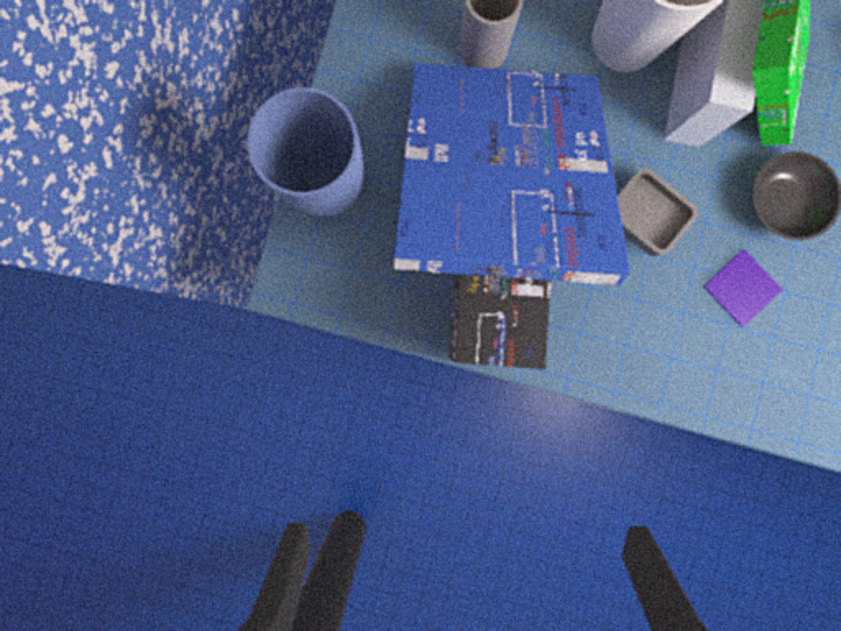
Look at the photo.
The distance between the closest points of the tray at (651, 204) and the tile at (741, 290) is 4.9 cm.
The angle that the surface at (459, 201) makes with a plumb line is 64 degrees.
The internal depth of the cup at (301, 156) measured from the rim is 11.5 cm.
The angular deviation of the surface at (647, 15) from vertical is 7 degrees.
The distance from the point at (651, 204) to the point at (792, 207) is 13.2 cm.
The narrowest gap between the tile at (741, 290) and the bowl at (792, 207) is 2.4 cm.
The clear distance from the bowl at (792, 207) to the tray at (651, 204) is 4.8 cm.
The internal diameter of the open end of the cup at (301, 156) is 7.3 cm.
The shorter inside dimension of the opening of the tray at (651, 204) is 4.8 cm.
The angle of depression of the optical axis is 87 degrees.
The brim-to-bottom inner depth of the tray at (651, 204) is 1.2 cm.
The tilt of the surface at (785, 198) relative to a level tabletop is 0 degrees.
